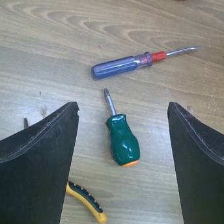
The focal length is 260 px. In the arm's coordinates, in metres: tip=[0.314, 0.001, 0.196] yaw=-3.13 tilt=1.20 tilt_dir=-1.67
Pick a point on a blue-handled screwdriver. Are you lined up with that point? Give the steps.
Blue-handled screwdriver: at (124, 64)
Going straight down, the gripper lands at: (89, 134)
Error right in the image ≈ 0.039 m
Error up in the image ≈ 0.089 m
Image right, in the arm's axes = (cos(yaw), sin(yaw)) = (cos(-3.13), sin(-3.13)) = (-1.000, -0.012)
Image up, in the arm's axes = (-sin(yaw), cos(yaw)) = (0.012, -1.000)
Move = error right × image right + error up × image up = 0.039 × (-1.000, -0.012) + 0.089 × (0.012, -1.000) = (-0.038, -0.089) m
Goal = tip + move = (0.314, 0.001) + (-0.038, -0.089) = (0.276, -0.088) m
Length of the move = √((-0.038)² + (-0.089)²) = 0.097 m
Lined up (within 0.02 m)? 0.097 ≥ 0.02, so no
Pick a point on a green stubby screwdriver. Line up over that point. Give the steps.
Green stubby screwdriver: at (121, 139)
Going straight down, the gripper lands at: (89, 134)
Error right in the image ≈ 0.033 m
Error up in the image ≈ -0.007 m
Image right, in the arm's axes = (cos(yaw), sin(yaw)) = (cos(-3.13), sin(-3.13)) = (-1.000, -0.012)
Image up, in the arm's axes = (-sin(yaw), cos(yaw)) = (0.012, -1.000)
Move = error right × image right + error up × image up = 0.033 × (-1.000, -0.012) + (-0.007) × (0.012, -1.000) = (-0.033, 0.007) m
Goal = tip + move = (0.314, 0.001) + (-0.033, 0.007) = (0.281, 0.008) m
Length of the move = √((-0.033)² + 0.007²) = 0.034 m
Lined up before moving (within 0.02 m)? 0.034 ≥ 0.02, so no
